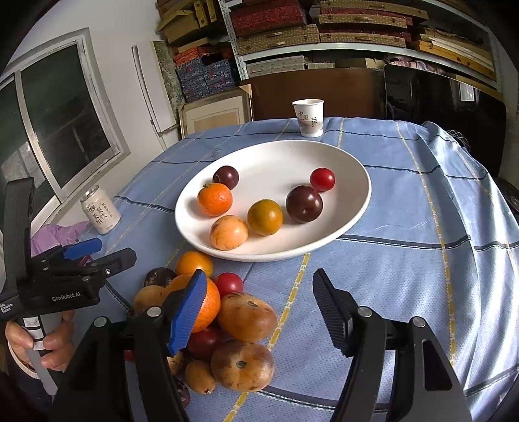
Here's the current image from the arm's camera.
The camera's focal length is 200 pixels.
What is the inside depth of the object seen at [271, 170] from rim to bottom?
3 centimeters
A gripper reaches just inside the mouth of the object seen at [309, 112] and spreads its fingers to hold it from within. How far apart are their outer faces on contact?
6 centimeters
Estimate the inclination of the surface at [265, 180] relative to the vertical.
90 degrees
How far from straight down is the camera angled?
51 degrees
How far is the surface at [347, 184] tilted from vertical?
54 degrees
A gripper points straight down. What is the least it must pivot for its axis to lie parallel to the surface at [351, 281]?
90 degrees
